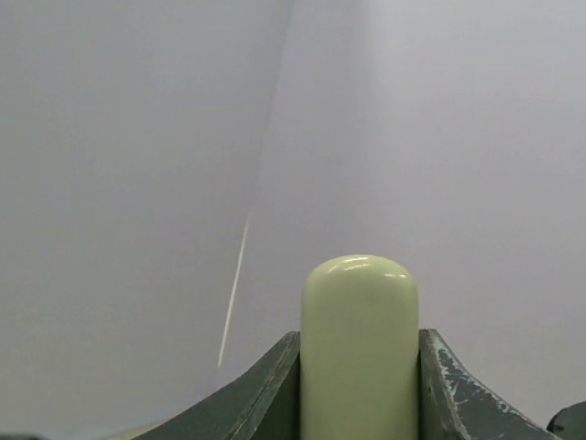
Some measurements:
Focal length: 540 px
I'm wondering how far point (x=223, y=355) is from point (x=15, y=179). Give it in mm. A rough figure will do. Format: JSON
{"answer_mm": 485}

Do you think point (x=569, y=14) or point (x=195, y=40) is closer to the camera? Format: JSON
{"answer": "point (x=569, y=14)"}

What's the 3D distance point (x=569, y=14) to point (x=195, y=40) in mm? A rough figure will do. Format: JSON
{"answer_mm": 539}

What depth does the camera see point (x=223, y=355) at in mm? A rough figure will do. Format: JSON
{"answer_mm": 1019}

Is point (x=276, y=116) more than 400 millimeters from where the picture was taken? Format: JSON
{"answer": true}

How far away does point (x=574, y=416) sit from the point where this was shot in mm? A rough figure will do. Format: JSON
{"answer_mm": 255}

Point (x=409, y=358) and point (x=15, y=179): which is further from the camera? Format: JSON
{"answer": "point (x=15, y=179)"}

